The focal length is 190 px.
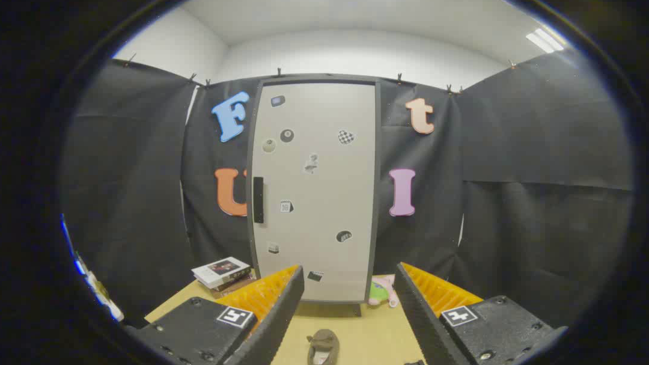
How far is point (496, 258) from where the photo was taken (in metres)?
0.651

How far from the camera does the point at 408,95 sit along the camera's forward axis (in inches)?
43.92

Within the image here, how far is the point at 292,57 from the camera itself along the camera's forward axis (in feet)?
3.741

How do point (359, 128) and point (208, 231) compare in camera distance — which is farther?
point (208, 231)

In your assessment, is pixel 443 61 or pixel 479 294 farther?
pixel 443 61

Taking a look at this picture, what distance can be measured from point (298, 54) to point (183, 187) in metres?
1.351

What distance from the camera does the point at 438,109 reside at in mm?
1086

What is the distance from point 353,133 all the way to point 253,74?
1162 millimetres

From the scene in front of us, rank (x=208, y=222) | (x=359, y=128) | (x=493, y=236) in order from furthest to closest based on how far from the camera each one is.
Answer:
(x=208, y=222)
(x=493, y=236)
(x=359, y=128)

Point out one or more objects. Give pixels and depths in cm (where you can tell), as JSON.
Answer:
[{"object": "table", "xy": [368, 346]}, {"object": "shoe cabinet door", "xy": [314, 189], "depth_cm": 56.0}]

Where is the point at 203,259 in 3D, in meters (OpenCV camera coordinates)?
(-0.873, 0.594, 1.054)

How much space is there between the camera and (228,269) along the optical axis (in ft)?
2.433

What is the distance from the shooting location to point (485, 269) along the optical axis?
0.713 meters

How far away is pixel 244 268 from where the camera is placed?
78.6cm

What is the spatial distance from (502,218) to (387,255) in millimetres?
767

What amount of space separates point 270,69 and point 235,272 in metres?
1.475

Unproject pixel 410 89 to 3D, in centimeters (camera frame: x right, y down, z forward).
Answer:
(57.8, -76.7, 111.5)

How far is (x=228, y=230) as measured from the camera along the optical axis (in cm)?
104.6
